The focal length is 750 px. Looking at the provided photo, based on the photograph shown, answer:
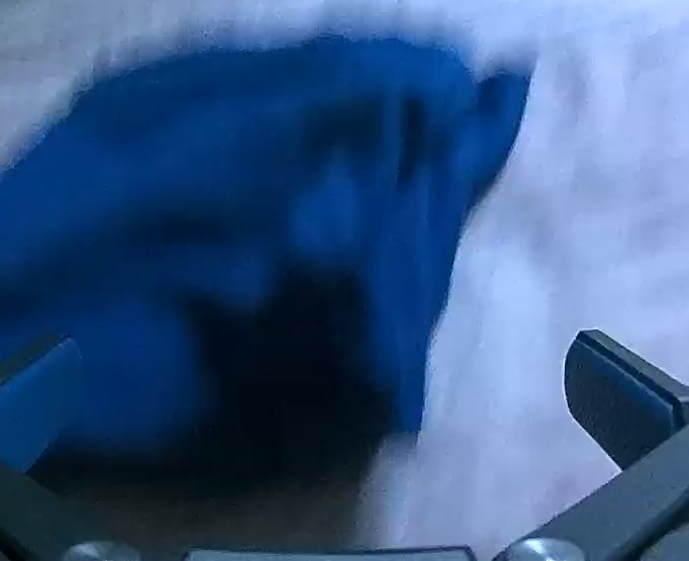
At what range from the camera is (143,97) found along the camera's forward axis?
317 millimetres

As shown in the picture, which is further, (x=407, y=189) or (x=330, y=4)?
(x=330, y=4)

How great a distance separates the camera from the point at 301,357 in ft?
0.611

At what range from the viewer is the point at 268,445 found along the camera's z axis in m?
0.180

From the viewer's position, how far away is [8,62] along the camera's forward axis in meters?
0.556

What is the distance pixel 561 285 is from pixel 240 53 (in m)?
0.185

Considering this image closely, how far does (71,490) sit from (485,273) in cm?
13.9

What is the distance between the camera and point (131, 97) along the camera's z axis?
12.54 inches

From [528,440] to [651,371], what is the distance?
0.069 meters

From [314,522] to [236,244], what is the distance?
8.7 cm

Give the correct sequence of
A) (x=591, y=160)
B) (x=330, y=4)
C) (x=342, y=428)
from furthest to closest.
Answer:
(x=330, y=4)
(x=591, y=160)
(x=342, y=428)

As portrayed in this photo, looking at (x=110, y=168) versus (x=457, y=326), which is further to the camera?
(x=110, y=168)

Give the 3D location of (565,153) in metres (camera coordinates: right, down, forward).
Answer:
(0.080, -0.045, 0.263)

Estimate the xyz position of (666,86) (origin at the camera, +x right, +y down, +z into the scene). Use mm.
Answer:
(130, -75, 276)

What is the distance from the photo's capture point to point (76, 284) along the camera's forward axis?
229 mm

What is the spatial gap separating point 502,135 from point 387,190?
0.074 metres

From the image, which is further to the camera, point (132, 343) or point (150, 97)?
point (150, 97)

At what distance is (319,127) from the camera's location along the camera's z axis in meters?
0.248

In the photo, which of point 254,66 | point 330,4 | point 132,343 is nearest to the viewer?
point 132,343

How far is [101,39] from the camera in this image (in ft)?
1.729

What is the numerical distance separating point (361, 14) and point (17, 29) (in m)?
0.388

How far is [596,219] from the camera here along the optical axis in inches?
9.13

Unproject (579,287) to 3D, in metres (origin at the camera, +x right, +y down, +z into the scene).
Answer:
(0.068, 0.003, 0.212)
